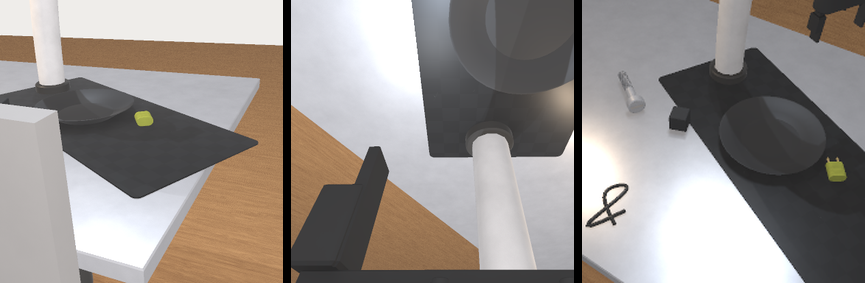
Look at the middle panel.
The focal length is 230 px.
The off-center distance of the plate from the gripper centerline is 0.085 metres to the right.
